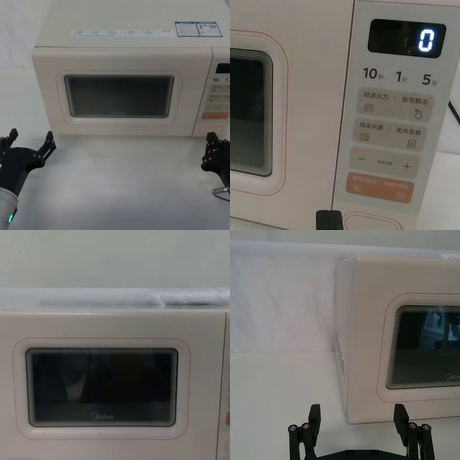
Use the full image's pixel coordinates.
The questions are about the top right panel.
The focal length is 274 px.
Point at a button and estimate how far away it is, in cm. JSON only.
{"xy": [372, 228], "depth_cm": 26.6}
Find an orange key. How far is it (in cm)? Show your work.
Location: (380, 187)
Edge pixels: (346, 181), (412, 193)
Size in the image = √((412 - 346)² + (193 - 181)²) = 67 px
Actual size ≈ 6.0 cm
Depth = focal length · actual size / size in the image = 274 · 6.0 / 67 = 24.5 cm
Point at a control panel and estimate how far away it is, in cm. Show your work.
Location: (395, 129)
Edge pixels: (343, 104), (443, 116)
Size in the image = √((443 - 343)² + (116 - 104)²) = 101 px
Actual size ≈ 7.9 cm
Depth = focal length · actual size / size in the image = 274 · 7.9 / 101 = 21.4 cm
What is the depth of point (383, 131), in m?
0.228
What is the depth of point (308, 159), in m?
0.255
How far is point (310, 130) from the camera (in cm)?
24.4
